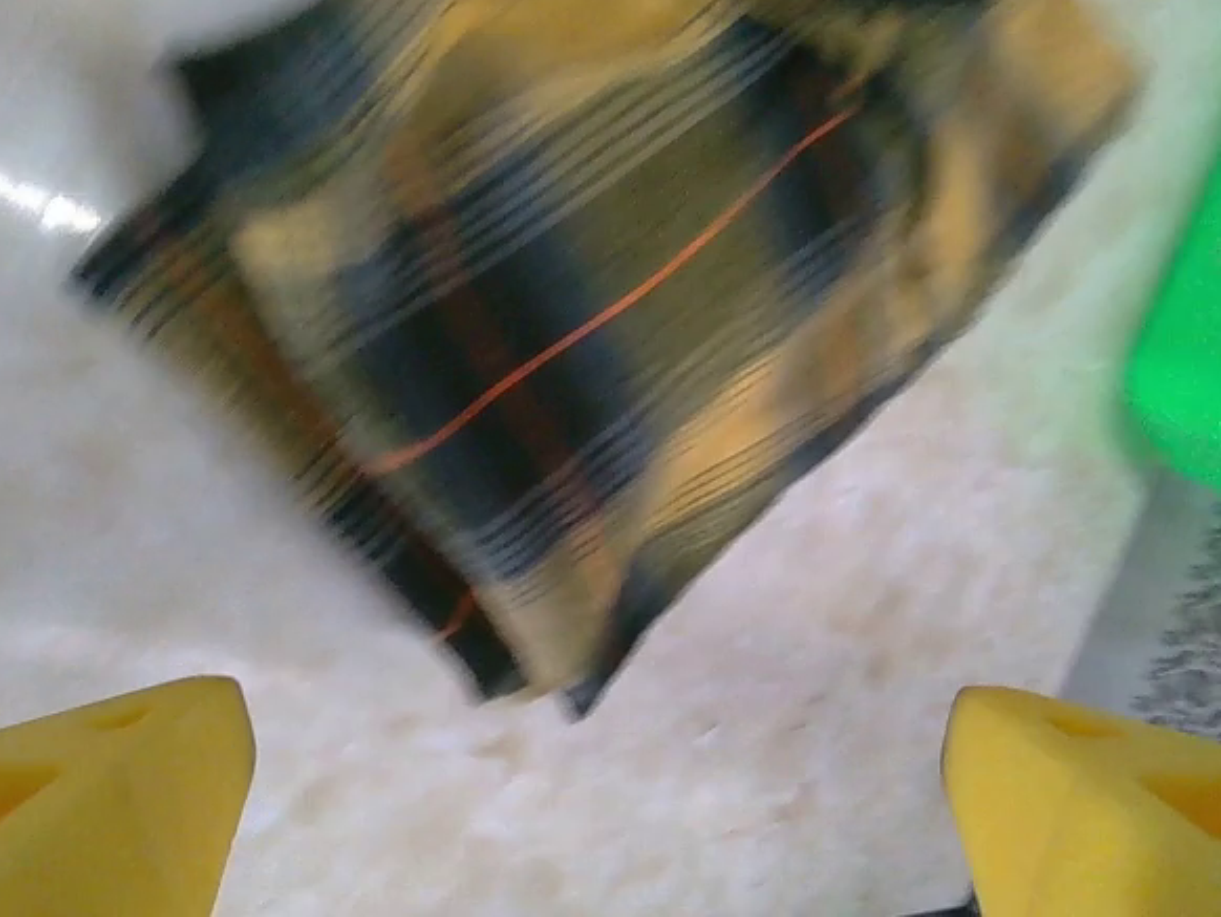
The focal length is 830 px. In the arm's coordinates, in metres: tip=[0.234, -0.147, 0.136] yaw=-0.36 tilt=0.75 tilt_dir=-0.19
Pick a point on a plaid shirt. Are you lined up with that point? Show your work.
Plaid shirt: at (569, 229)
Spot straight below the gripper: (221, 442)
Error right in the image ≈ 0.055 m
Error up in the image ≈ 0.045 m
Image right, in the arm's axes = (cos(yaw), sin(yaw)) = (cos(-0.36), sin(-0.36)) = (0.936, -0.352)
Image up, in the arm's axes = (-sin(yaw), cos(yaw)) = (0.352, 0.936)
Move = error right × image right + error up × image up = 0.055 × (0.936, -0.352) + 0.045 × (0.352, 0.936) = (0.067, 0.023) m
Target = tip + move = (0.234, -0.147) + (0.067, 0.023) = (0.301, -0.124) m
Length of the move = √(0.067² + 0.023²) = 0.071 m
Lined up (within 0.02 m)? 0.071 ≥ 0.02, so no
